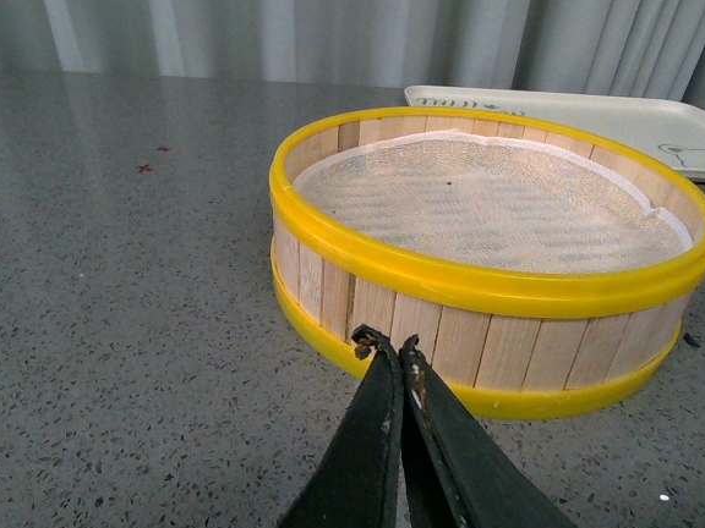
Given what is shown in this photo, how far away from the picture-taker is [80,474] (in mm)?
163

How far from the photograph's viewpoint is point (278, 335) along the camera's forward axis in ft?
0.753

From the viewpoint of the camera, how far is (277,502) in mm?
160

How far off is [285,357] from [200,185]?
202 mm

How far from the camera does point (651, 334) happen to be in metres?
0.192

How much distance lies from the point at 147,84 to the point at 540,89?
554 millimetres

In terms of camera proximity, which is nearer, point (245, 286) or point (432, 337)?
point (432, 337)

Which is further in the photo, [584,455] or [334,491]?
[584,455]

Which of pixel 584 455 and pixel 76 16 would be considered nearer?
pixel 584 455

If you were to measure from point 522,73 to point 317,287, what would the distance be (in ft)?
2.123

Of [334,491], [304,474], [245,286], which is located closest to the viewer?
[334,491]

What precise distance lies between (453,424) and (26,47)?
2.695 ft

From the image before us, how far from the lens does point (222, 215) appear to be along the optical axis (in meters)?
0.329

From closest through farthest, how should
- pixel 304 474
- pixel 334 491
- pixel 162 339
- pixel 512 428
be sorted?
pixel 334 491
pixel 304 474
pixel 512 428
pixel 162 339

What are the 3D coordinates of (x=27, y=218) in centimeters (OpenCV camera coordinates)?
(-21.2, -3.0, 31.2)

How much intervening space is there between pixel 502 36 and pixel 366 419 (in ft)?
2.277

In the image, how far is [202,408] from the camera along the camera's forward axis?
0.191 metres

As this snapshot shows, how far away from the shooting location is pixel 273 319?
240 millimetres

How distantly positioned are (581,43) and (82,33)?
0.673 metres

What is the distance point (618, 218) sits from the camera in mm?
291

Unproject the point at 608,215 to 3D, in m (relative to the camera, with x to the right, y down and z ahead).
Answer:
(0.154, -0.029, 0.294)

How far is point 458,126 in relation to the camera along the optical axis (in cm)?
34.7

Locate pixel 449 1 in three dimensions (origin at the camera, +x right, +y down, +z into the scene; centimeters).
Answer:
(13.1, -35.4, 65.5)
